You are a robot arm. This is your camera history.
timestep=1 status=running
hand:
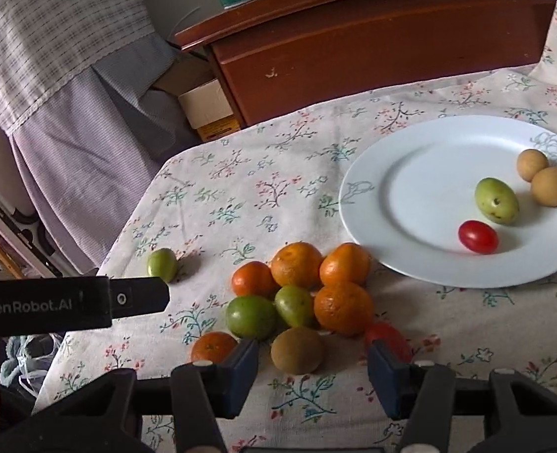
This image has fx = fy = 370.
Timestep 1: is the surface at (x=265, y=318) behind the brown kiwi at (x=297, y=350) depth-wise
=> Yes.
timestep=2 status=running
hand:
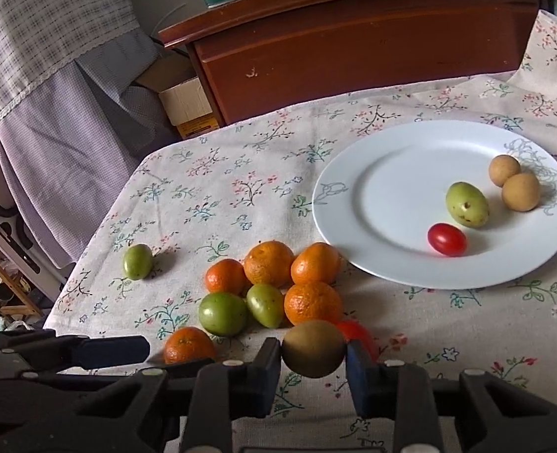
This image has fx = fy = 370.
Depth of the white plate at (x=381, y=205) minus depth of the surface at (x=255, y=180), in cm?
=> -9.8 centimetres.
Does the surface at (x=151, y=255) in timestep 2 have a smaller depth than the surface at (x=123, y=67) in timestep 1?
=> Yes.
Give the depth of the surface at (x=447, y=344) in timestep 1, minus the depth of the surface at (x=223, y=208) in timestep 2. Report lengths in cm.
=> -18.2 centimetres.
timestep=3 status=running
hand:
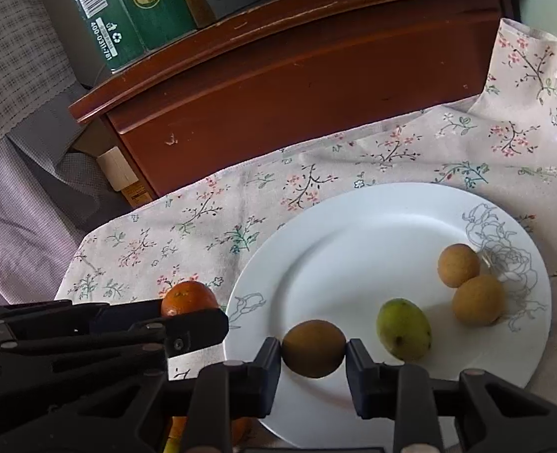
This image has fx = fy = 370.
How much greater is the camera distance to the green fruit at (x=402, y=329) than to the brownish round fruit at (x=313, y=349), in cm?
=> 4.2 centimetres.
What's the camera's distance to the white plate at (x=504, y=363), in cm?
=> 15.0 centimetres.
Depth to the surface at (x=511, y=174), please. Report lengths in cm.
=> 24.8 centimetres.
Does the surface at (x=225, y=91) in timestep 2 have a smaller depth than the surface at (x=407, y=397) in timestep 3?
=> No.
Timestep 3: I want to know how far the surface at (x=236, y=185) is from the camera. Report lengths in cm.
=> 38.7 centimetres.
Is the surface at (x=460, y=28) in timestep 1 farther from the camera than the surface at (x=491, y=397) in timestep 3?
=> Yes.
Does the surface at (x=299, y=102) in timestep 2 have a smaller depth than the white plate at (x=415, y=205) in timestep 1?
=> No.
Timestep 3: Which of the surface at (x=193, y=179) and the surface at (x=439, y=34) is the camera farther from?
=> The surface at (x=193, y=179).
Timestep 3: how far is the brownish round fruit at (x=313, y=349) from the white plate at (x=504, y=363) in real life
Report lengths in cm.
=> 10.4 centimetres.
